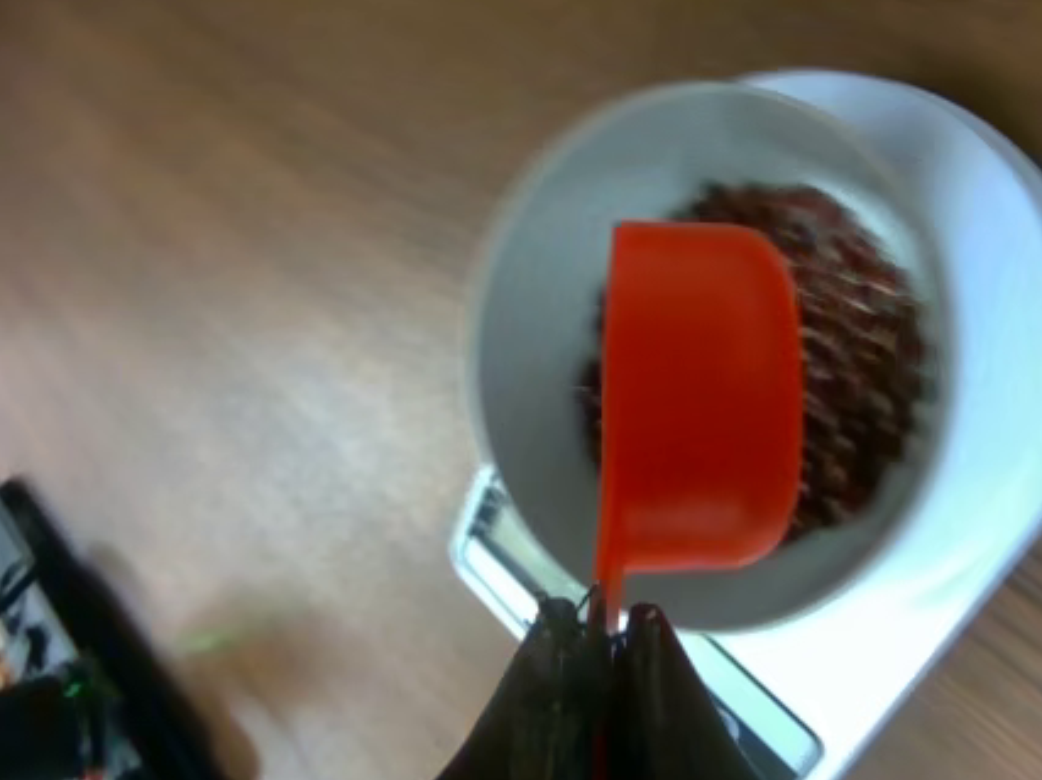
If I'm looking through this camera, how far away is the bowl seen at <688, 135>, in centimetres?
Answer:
About 19.0 centimetres.
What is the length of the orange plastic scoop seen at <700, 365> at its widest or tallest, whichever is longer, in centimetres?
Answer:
It measures roughly 5.9 centimetres.
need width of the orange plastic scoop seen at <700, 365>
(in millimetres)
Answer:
Approximately 33 millimetres.
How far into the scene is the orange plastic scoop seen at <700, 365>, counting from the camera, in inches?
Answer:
About 5.1 inches.
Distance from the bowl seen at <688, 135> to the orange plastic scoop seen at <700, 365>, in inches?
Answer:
The distance is about 3.2 inches.
